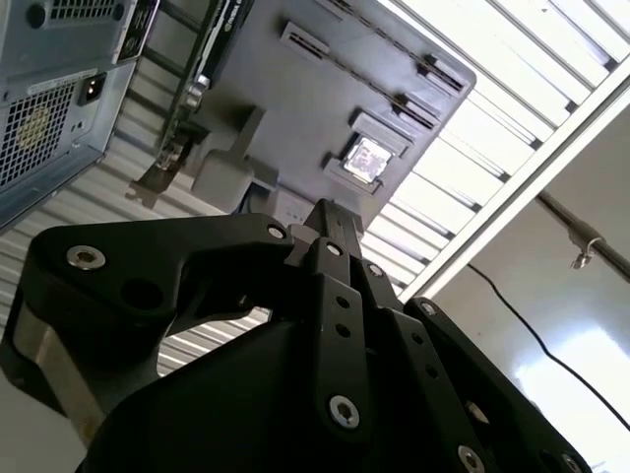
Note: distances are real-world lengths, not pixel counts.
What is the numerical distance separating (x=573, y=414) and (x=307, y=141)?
2261mm

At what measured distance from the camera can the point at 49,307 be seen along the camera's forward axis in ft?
0.22

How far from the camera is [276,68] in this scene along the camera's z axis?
1.039 ft

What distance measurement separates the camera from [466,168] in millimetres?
371

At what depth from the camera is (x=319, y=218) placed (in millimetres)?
149

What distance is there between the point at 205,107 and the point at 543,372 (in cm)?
195.6

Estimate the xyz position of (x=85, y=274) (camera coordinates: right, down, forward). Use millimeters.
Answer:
(-39, 7, 66)

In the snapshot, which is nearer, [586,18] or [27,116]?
[27,116]

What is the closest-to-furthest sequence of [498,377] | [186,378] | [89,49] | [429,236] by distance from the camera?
[186,378], [498,377], [89,49], [429,236]

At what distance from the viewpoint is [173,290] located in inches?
2.89

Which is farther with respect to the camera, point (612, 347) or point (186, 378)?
point (612, 347)

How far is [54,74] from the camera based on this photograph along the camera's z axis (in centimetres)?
20.8

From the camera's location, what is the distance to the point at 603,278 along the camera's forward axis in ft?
4.72

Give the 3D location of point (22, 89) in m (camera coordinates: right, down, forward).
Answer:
(-0.142, -0.071, 0.188)

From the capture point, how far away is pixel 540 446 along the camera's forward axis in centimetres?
7.8

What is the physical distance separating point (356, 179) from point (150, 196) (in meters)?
0.18

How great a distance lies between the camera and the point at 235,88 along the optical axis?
0.33 metres

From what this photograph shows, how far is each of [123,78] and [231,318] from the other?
0.29 m

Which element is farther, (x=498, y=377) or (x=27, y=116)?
(x=27, y=116)

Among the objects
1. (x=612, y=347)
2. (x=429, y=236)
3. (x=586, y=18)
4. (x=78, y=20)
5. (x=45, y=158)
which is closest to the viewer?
(x=78, y=20)

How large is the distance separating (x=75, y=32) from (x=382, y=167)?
0.796 feet

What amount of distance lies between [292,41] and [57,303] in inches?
10.77

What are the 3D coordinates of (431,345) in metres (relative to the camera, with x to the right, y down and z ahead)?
(0.028, 0.026, 0.092)
